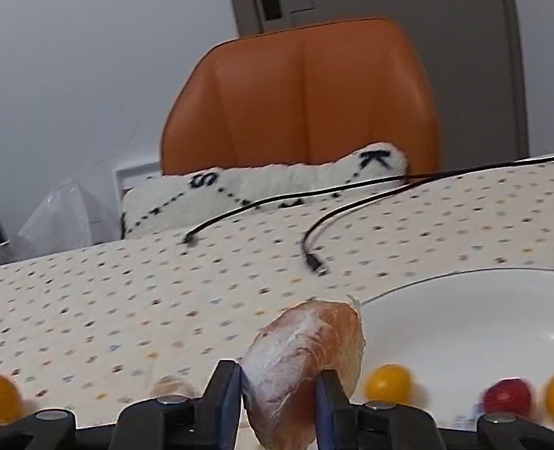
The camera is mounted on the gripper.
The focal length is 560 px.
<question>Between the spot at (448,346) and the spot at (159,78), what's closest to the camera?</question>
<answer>The spot at (448,346) sits closer.</answer>
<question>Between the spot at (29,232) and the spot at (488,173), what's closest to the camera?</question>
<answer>The spot at (488,173) sits closer.</answer>
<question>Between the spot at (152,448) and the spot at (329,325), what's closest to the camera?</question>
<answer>The spot at (152,448) sits closer.</answer>
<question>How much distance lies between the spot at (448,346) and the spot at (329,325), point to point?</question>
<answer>Roughly 167 millimeters.</answer>
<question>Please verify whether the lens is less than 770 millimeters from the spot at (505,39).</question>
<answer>Nope</answer>
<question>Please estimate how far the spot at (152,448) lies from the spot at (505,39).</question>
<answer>My estimate is 1839 millimeters.</answer>
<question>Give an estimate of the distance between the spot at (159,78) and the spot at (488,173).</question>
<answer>It comes to 1366 millimeters.</answer>
